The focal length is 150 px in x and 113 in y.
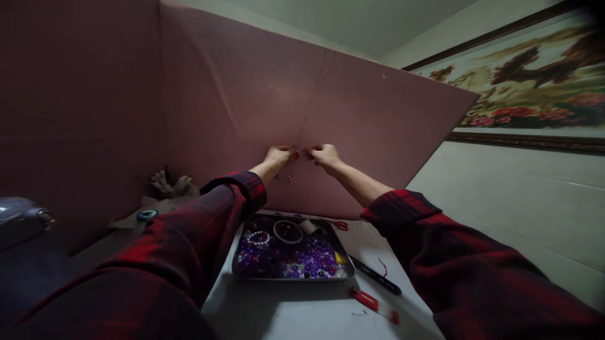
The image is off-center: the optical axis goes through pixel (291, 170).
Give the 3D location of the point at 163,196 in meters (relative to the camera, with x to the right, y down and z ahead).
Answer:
(-0.374, 0.102, 0.433)

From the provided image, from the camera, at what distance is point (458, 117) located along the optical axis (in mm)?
419

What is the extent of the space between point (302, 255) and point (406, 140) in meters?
0.501

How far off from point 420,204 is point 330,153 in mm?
192

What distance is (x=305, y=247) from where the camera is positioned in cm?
38.1

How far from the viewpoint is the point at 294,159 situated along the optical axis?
17.19 inches

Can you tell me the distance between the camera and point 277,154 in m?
0.327

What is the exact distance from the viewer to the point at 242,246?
344 millimetres

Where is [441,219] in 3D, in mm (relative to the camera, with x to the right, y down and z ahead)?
(187, 80, 183)

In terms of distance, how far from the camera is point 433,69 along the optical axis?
4.471ft

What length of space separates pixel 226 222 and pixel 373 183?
9.42 inches

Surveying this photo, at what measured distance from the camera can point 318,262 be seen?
348 millimetres

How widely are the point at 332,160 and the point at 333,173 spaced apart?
1.39 inches

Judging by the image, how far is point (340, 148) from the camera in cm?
42.4

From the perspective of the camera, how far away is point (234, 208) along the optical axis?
0.620ft

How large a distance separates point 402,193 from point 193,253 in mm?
278

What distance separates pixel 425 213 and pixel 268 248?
1.062ft

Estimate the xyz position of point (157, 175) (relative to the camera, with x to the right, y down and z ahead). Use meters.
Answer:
(-0.365, 0.018, 0.406)
